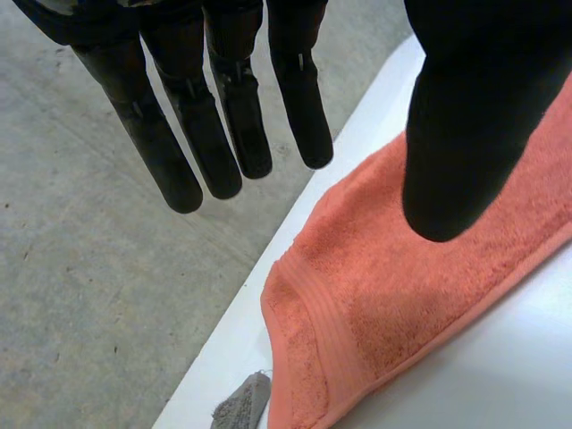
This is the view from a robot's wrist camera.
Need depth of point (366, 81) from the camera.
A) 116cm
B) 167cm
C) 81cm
C
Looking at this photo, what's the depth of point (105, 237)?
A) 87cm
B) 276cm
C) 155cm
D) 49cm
D
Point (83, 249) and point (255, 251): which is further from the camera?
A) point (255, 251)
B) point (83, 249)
A
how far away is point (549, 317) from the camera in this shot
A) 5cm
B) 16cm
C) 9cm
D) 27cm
B
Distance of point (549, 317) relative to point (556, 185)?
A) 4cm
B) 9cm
B
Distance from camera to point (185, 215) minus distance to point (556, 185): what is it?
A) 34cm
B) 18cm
A
